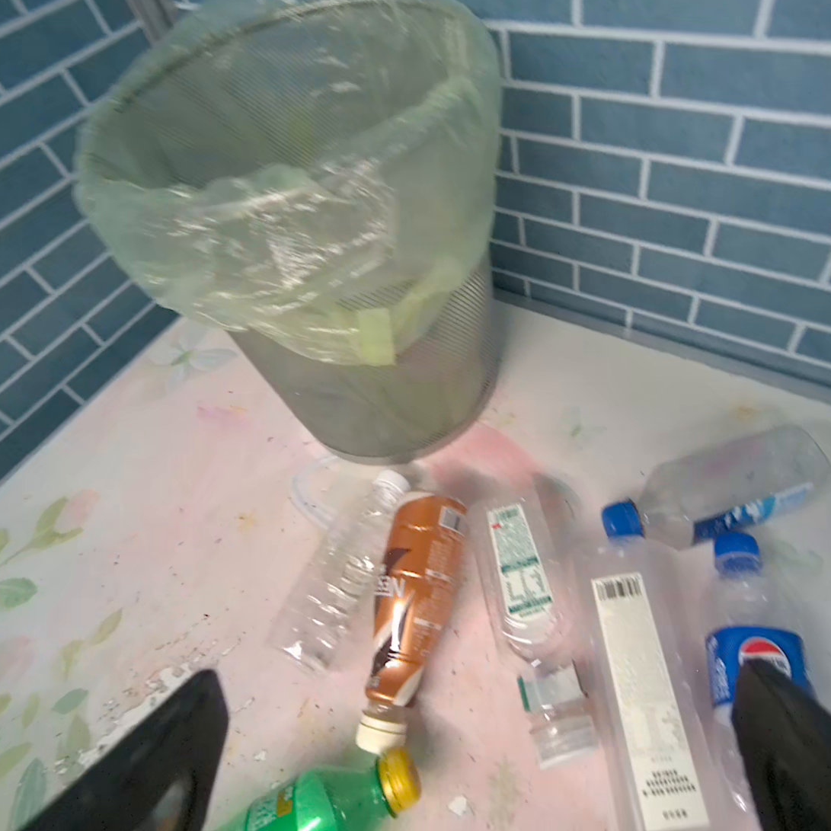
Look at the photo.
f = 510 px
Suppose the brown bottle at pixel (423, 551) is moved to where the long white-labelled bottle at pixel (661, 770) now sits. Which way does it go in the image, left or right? right
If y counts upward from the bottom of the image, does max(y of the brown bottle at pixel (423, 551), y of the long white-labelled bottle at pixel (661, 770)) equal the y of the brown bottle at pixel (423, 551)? yes
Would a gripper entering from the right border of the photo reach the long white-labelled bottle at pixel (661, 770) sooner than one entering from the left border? yes
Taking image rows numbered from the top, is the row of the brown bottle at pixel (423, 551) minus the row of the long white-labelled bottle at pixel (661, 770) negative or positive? negative
